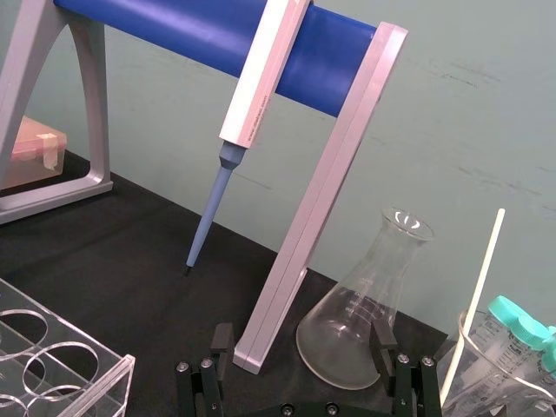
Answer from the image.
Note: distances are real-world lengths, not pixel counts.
pixel (135, 16)–pixel (184, 116) distance = 0.471 metres
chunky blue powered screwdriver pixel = Not in frame
